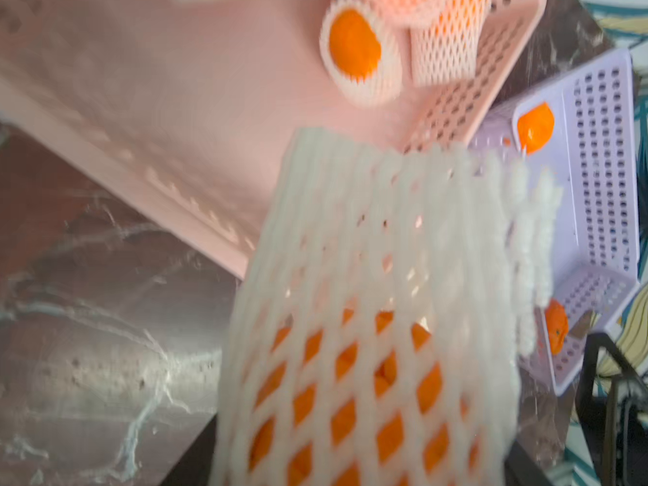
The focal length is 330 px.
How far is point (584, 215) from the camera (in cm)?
52.7
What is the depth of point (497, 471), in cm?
6.6
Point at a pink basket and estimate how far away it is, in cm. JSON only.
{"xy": [170, 96], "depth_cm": 22.4}
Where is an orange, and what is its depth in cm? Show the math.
Location: (355, 48)
Edge pixels: (331, 58), (374, 32)
Size in the image = √((374 − 331)² + (58 − 32)²) = 50 px
Real size ≈ 3.3 cm
Distance from the camera = focal length × real size / size in the image = 330 × 3.3 / 50 = 21.8 cm
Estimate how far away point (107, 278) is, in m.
0.220
